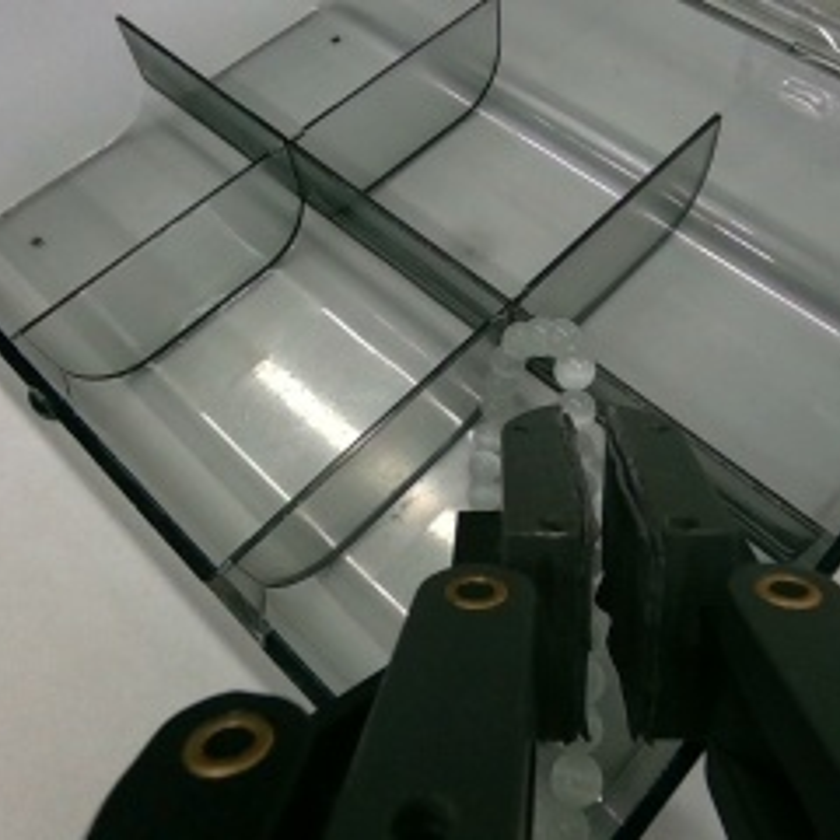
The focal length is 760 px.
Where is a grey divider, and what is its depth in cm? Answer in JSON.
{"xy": [159, 288], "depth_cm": 16.1}
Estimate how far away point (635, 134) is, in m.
0.177
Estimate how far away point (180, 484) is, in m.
0.142
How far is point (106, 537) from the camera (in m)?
0.137
